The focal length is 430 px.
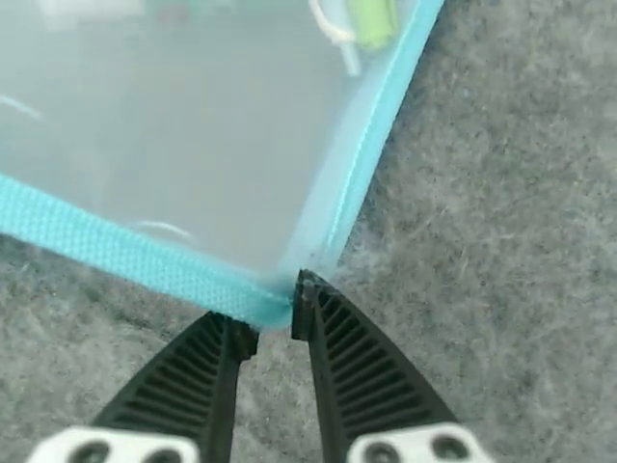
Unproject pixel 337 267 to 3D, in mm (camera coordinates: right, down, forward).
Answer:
(8, 14, 169)

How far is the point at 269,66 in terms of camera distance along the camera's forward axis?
6.29 inches

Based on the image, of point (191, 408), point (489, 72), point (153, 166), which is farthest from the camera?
point (489, 72)

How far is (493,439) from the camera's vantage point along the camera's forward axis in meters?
0.186

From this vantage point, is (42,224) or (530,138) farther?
(530,138)

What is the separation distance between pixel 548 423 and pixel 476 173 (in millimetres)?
114

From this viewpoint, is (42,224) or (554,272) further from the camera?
(554,272)

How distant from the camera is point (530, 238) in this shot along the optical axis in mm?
183

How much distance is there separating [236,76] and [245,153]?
0.091 ft

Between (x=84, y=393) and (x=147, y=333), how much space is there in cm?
3.1

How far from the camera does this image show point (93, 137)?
14.7 cm

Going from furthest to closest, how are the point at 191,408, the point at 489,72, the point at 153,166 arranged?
1. the point at 489,72
2. the point at 153,166
3. the point at 191,408

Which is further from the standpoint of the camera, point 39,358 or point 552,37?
point 552,37

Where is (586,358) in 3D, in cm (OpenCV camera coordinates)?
(11.7, 5.5, 19.0)

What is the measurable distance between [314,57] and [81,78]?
81 mm

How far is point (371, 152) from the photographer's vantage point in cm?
16.3

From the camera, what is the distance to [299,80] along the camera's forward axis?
0.534 ft

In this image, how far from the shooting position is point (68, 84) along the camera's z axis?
144mm

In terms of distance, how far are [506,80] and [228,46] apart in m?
0.112

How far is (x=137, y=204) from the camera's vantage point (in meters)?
0.151

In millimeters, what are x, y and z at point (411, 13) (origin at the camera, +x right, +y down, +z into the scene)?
(36, -83, 167)

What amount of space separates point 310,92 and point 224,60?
1.30 inches

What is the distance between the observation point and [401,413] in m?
0.084
